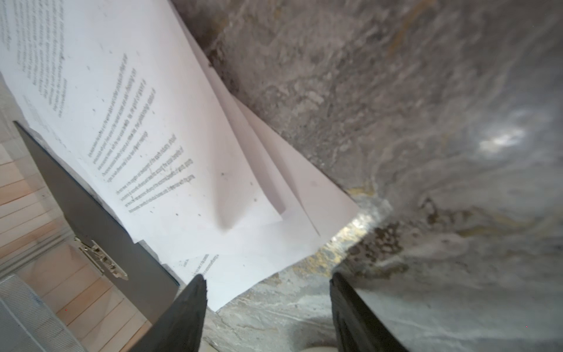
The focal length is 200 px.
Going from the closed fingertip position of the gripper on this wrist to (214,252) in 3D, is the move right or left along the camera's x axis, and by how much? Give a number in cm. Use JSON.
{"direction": "left", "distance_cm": 3.7}

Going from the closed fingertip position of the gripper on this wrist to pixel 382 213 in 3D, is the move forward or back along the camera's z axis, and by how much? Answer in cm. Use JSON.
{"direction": "back", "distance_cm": 2.6}

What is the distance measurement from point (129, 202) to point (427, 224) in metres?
0.21

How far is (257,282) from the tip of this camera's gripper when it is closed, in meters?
0.05

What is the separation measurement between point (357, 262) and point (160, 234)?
6.30 inches

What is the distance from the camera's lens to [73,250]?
2.555 feet

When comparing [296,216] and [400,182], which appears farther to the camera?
[296,216]

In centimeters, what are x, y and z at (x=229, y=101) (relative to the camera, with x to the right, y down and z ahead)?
(-1.5, -2.6, 7.8)

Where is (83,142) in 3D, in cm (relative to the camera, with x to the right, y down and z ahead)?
(-15.2, -2.3, 16.2)

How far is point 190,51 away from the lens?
7.1 centimetres

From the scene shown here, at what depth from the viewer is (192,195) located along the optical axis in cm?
11.5

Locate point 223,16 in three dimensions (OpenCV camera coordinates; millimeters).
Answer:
(-14, -47, 64)

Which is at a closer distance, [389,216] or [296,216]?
[389,216]

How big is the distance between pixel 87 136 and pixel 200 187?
0.12 meters

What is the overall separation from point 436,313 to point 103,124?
20.0 cm

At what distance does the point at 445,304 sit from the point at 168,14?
0.460 feet

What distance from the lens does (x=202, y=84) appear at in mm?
76

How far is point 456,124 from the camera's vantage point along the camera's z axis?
4.9cm

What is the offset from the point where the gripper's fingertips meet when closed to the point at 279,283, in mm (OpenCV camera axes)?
(8, 15, 29)

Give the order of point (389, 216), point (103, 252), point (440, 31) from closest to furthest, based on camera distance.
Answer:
point (440, 31) → point (389, 216) → point (103, 252)

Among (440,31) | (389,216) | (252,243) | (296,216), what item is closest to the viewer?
(440,31)

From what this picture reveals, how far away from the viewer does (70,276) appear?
73.7cm

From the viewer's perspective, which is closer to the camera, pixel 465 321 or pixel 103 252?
pixel 465 321

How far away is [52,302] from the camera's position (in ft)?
2.24

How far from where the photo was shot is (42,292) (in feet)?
2.25

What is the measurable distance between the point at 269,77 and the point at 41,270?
1106 millimetres

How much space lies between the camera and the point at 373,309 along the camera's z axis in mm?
70
